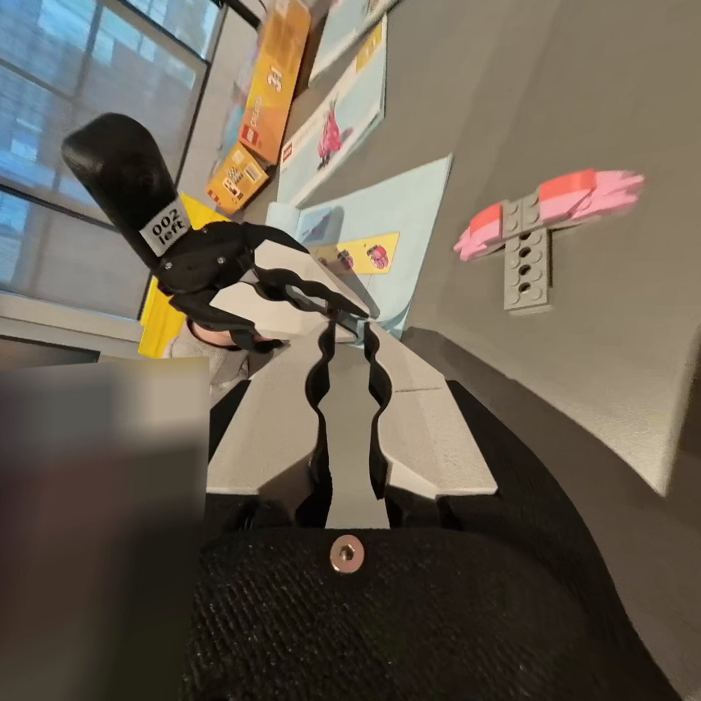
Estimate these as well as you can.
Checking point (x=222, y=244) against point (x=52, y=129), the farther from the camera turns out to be point (x=52, y=129).
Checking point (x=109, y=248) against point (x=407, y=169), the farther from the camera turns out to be point (x=109, y=248).
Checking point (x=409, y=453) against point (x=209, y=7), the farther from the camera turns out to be point (x=209, y=7).
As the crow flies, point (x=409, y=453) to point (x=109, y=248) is 3.2 metres.
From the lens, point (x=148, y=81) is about 2.3 metres away.
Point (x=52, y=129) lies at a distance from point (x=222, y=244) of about 3.2 metres.
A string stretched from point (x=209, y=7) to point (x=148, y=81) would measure 0.8 metres.
